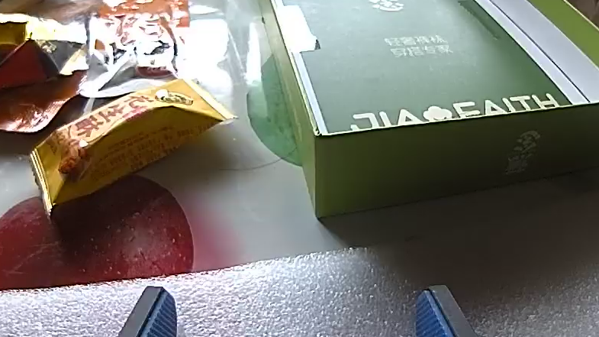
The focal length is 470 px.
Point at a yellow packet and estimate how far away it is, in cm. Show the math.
Pixel: (126, 144)
Edge pixels: (110, 103), (143, 169)
Size in pixels = sqrt((143 - 110)**2 + (169 - 103)**2) = 74 px
Physical size ~ 2.7 cm
Distance = focal length * physical size / size in pixels = 470 * 2.7 / 74 = 17.1 cm
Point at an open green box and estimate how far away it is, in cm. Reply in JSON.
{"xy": [447, 59], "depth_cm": 21.6}
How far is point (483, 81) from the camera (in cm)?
20.3
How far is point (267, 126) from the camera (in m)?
0.19
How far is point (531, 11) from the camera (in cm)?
22.6
